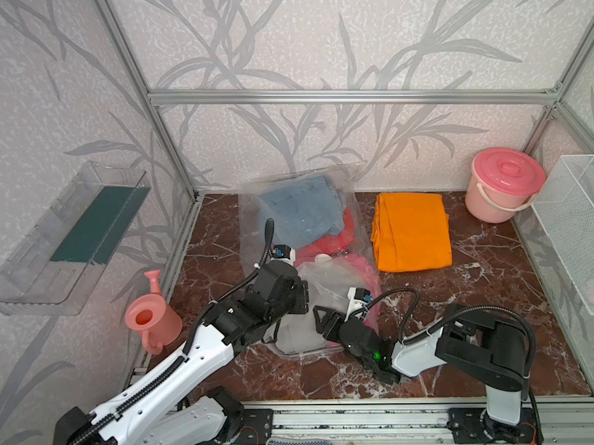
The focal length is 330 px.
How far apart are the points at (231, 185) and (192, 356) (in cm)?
86.2
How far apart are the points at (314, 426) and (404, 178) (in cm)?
85.3
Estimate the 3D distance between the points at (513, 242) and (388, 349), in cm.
64.7
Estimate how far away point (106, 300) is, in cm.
82.6
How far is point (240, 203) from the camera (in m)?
1.178
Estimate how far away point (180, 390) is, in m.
0.460
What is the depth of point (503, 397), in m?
0.564
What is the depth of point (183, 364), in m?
0.468
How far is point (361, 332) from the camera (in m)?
0.678
